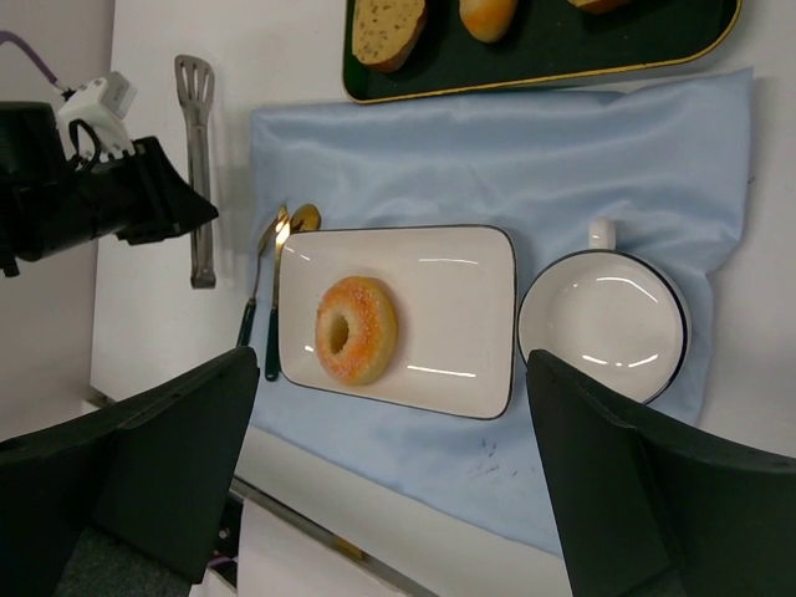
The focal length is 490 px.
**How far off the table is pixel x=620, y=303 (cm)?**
Around 2.6 centimetres

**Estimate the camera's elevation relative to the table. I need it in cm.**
Around 37.9 centimetres

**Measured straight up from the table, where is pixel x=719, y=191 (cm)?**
Around 1.5 centimetres

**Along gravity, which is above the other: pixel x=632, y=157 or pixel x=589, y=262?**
Pixel x=589, y=262

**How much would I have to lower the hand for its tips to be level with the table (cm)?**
Around 25.7 centimetres

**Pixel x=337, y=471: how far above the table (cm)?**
Around 0.0 centimetres

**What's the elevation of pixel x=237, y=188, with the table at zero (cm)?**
Around 0.0 centimetres

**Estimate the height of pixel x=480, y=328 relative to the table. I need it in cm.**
Around 2.1 centimetres

